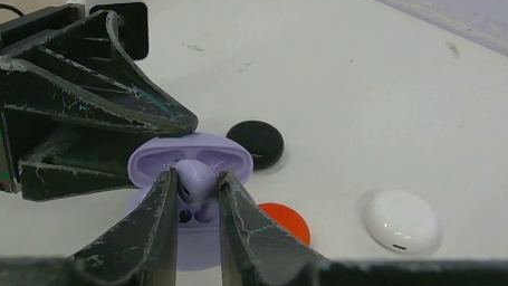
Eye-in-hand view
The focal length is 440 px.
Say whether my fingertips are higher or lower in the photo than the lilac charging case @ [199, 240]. In the photo, the fingertips appear higher than the lilac charging case @ [199, 240].
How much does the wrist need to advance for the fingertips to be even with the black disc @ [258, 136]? Only counting the approach direction, the black disc @ [258, 136] is forward of the fingertip plane by 14.1 centimeters.
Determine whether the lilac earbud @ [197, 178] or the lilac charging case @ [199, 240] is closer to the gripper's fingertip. Of the lilac earbud @ [197, 178] and the lilac charging case, the fingers are closer to the lilac earbud.
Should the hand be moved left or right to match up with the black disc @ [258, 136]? In the photo, the black disc @ [258, 136] is found to the right of the gripper.
